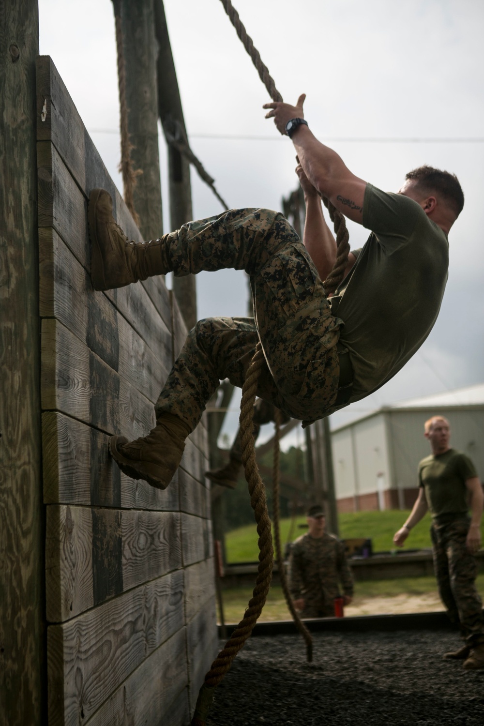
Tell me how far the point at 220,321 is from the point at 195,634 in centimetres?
167

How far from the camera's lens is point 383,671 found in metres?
4.04

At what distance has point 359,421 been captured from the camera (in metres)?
22.2

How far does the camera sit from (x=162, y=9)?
5.14 metres

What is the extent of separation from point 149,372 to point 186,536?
38.0 inches

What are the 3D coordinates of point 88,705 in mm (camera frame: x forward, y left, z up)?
(1461, 325, -727)

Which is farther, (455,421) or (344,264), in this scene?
(455,421)

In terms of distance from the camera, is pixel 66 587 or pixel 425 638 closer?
pixel 66 587

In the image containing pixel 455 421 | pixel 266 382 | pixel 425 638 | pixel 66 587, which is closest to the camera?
pixel 66 587

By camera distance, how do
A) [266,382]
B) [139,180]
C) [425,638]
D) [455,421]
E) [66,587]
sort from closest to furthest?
[66,587] → [266,382] → [139,180] → [425,638] → [455,421]

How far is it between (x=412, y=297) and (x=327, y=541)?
16.3ft

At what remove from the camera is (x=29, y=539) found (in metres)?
1.35

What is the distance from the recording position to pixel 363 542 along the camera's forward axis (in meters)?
9.84

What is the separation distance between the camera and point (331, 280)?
2352mm

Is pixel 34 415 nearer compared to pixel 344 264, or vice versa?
pixel 34 415

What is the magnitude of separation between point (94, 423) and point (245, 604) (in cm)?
734

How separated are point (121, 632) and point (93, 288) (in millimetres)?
905

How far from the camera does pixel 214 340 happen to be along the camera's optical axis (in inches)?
90.0

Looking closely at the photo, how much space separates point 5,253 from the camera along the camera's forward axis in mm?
1477

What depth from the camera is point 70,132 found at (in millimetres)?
1739

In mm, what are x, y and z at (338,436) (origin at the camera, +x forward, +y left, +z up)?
(24625, -3455, -2641)

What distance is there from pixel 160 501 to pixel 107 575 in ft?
2.78

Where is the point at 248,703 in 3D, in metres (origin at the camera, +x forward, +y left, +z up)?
(3.19, -0.03, -1.58)
